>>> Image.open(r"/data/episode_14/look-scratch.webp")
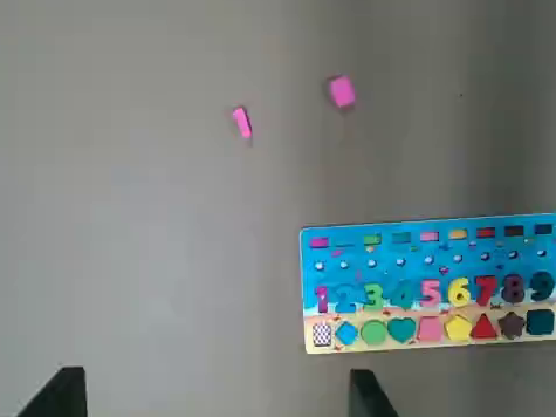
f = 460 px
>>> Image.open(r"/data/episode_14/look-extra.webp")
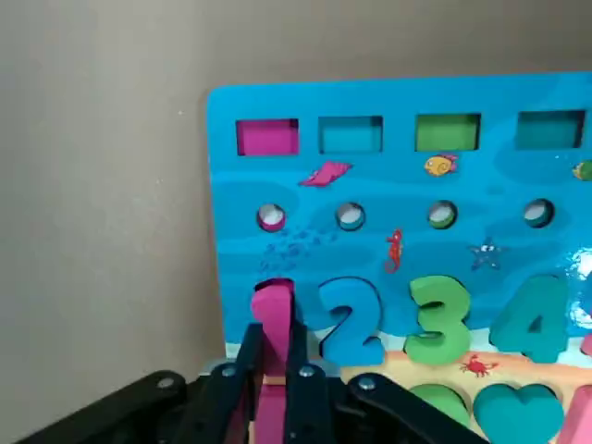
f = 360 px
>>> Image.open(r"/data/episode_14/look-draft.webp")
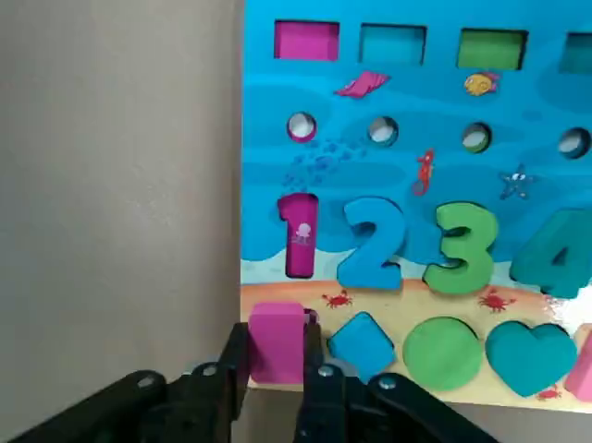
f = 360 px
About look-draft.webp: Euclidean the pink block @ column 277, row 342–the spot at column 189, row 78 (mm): 114
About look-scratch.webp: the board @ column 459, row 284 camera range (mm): 632
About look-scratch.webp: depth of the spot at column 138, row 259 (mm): 605
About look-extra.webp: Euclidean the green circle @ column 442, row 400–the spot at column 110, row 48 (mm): 205
